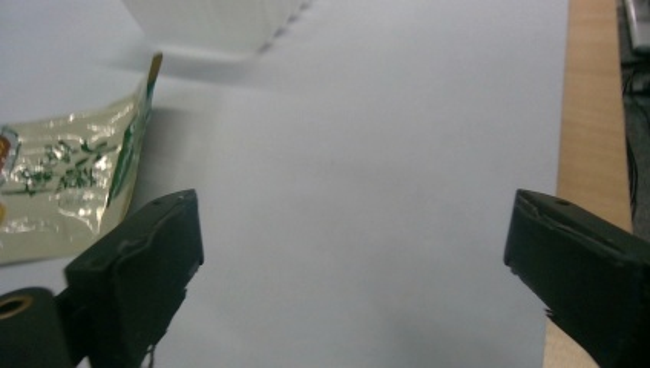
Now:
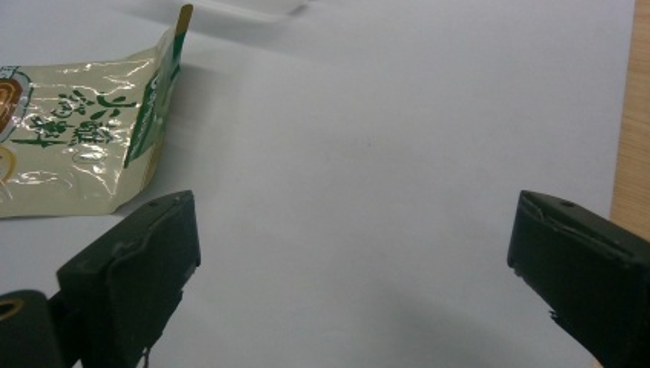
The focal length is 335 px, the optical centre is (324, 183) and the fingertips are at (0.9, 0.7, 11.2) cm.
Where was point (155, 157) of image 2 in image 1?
[130, 193]
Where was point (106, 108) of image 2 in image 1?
[89, 154]
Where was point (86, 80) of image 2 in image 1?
[70, 131]
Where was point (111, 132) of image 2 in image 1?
[94, 176]
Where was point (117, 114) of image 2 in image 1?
[99, 159]
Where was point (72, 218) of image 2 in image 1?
[59, 260]
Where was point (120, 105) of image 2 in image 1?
[102, 150]
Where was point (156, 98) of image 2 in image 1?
[133, 141]
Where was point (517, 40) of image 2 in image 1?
[464, 54]
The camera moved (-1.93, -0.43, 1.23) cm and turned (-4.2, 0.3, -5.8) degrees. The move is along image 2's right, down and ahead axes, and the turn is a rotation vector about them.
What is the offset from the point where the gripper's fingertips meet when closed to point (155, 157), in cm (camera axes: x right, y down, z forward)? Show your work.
In image 1: (130, 193)
Lens distortion: small
With the camera's turn undone = (130, 193) rotated by (4.2, -0.3, 5.8) degrees = (128, 149)
Shift in x = 128 - 155 = -27 px
Pixels from centre = 128 - 324 = -196 px
Depth = (focal length * move right - pixels from centre * move ahead) / shift = (335 * (-1.93) - (-196) * 1.23) / (-27) = (-646.55 - (-241.08)) / (-27) = -405.47 / (-27) = 15.0 cm
Right of the camera = (x - centre x) * depth / focal length = (155 - 324) * 15.0 / 335 = -7.6 cm
Down from the camera = (y - centre y) * depth / focal length = (157 - 183) * 15.0 / 335 = -1.2 cm
From the fingertips = (right, down, depth) - fingertips = (-7.6, -1.2, 15.0) - (0.9, 0.7, 11.2) = (-8.5, -1.9, 3.8) cm
If I closed now, would that point be between the fingertips? no
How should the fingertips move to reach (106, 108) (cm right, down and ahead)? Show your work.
In image 1: (89, 154)
Lens distortion: small
With the camera's turn undone = (89, 154) rotated by (4.2, -0.3, 5.8) degrees = (89, 105)
Shift in x = 89 - 106 = -17 px
Pixels from centre = 89 - 324 = -235 px
Depth = (focal length * move right - pixels from centre * move ahead) / shift = (335 * (-1.93) - (-235) * 1.23) / (-17) = (-646.55 - (-289.05)) / (-17) = -357.5 / (-17) = 21.0 cm
Right of the camera ≈ -13.8 cm
Down from the camera ≈ -4.8 cm
From the fingertips = (right, down, depth) - fingertips = (-13.8, -4.8, 21.0) - (0.9, 0.7, 11.2) = (-14.7, -5.5, 9.8) cm
If I closed now, would that point be between the fingertips? no
